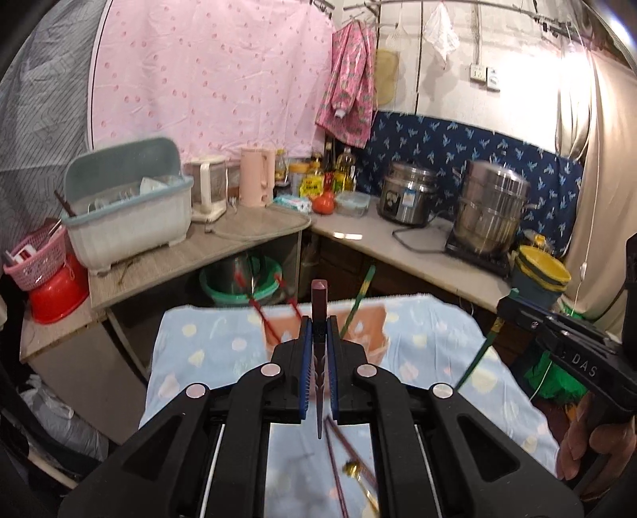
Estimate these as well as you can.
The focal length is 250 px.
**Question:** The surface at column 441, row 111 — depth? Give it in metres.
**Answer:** 1.014 m

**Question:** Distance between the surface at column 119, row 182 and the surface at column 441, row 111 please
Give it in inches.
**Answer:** 57.8 in

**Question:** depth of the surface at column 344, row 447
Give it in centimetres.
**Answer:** 28.7 cm

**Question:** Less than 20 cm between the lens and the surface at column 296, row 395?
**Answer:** yes

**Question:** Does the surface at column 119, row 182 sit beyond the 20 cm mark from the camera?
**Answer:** yes

